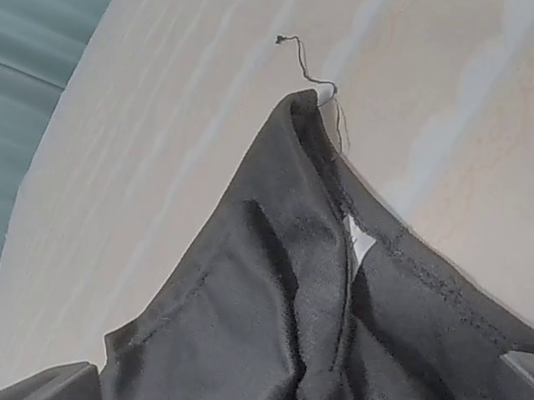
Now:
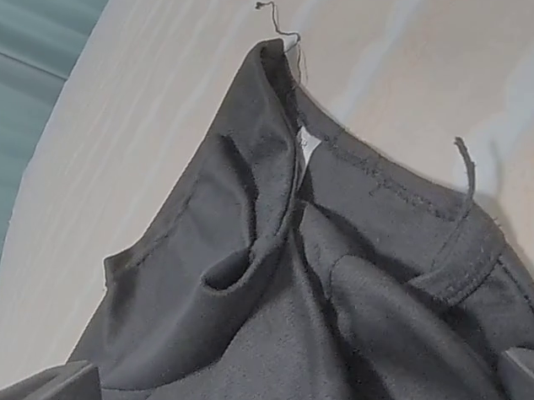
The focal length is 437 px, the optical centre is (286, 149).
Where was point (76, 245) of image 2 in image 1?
[75, 282]
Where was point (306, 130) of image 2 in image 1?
[355, 220]
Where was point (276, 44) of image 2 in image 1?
[307, 96]
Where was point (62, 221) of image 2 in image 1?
[58, 254]
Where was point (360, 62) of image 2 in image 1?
[425, 139]
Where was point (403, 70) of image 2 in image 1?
[489, 161]
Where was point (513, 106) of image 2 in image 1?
out of view
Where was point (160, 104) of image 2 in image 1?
[163, 142]
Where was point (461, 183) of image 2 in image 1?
out of view
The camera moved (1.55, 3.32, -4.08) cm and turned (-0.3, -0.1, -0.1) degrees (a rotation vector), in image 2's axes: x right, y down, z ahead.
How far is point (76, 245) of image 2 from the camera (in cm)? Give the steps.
In image 1: (75, 282)
Lens distortion: too large to triangulate
Estimated depth ≈ 46.6 cm
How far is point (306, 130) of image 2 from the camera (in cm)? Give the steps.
In image 1: (355, 220)
Lens distortion: small
Corrected for the turn = (355, 220) rotated by (0.3, 0.1, 0.1) degrees = (356, 218)
Disparity in y = 218 - 130 = 88 px
Pixels from centre = 218 - 149 = 69 px
Depth = (focal length · move down - pixels from centre · move ahead) / disparity = (437 · 3.32 - 69 · (-4.08)) / 88 = (1450.84 - (-281.52)) / 88 = 1732.36 / 88 = 19.7 cm
